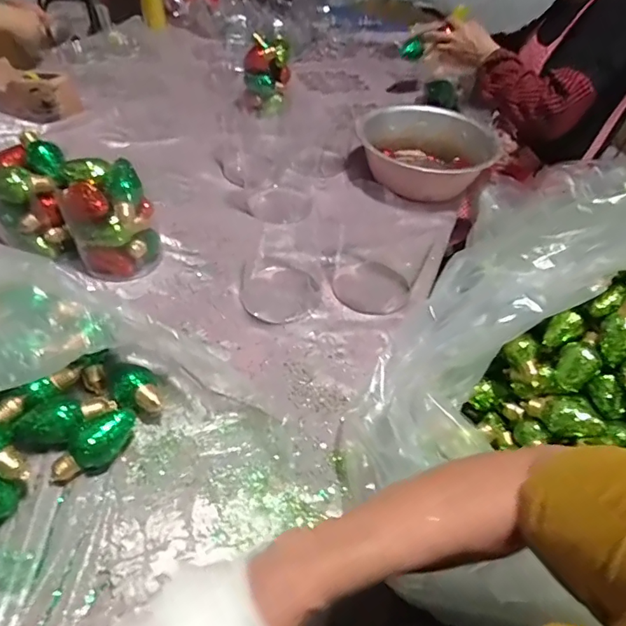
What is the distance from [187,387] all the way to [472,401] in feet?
1.385

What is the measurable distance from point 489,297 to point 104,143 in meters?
0.885

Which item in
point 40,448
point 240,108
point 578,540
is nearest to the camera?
point 578,540

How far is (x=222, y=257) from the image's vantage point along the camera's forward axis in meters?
0.797

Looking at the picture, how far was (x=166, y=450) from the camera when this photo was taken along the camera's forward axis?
1.810 ft

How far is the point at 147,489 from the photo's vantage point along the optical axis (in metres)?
0.517

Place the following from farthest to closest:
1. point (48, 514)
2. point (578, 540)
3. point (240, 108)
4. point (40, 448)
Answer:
point (240, 108), point (40, 448), point (48, 514), point (578, 540)

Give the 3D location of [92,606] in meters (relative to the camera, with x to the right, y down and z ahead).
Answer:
(-0.204, 0.272, 0.437)

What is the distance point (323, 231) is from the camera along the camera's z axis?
90.0 centimetres

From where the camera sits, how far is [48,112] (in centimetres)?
104.0

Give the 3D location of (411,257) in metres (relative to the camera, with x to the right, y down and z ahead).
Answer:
(0.175, -0.098, 0.835)

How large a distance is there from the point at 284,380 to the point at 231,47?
52.99 inches

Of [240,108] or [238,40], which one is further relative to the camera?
[238,40]

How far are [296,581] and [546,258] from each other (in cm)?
52.6

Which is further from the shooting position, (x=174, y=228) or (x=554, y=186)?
(x=554, y=186)

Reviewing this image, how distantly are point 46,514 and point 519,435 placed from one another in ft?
1.973

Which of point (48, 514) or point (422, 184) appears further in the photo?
point (422, 184)

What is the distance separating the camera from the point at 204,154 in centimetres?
108.8

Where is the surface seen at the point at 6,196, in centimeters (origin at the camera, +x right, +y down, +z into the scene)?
(-44.9, -17.1, 69.1)

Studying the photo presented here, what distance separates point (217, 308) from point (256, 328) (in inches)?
2.80

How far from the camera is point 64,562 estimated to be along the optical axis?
0.463m

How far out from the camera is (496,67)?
94.5 centimetres

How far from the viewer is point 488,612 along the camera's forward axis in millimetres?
377
